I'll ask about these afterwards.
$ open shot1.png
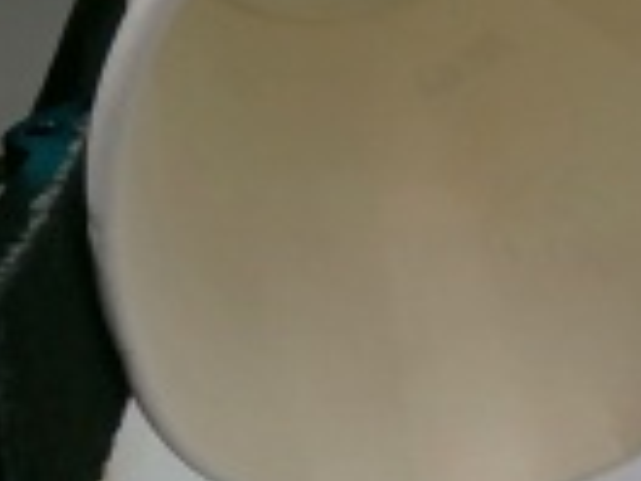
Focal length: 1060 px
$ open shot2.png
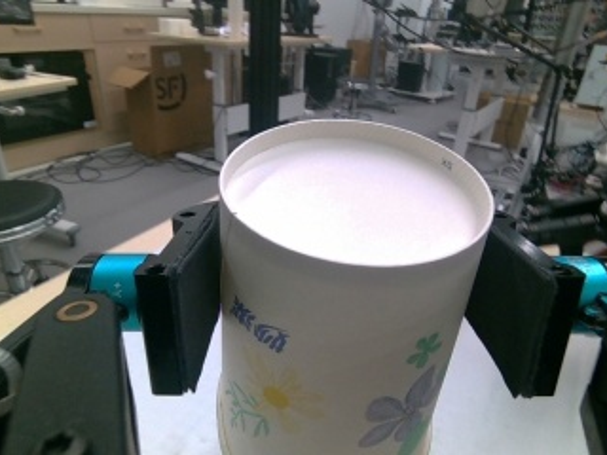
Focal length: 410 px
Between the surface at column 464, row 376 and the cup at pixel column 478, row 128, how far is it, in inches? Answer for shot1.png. 1.5 in
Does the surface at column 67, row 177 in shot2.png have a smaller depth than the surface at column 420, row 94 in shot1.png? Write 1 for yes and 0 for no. 0
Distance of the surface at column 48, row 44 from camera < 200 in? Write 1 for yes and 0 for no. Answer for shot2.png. 1
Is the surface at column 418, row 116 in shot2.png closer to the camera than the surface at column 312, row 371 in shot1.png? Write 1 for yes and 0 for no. 0
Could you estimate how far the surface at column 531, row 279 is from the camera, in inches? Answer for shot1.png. 4.4 in
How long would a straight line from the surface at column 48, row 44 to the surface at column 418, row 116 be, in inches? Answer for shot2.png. 122.5 in
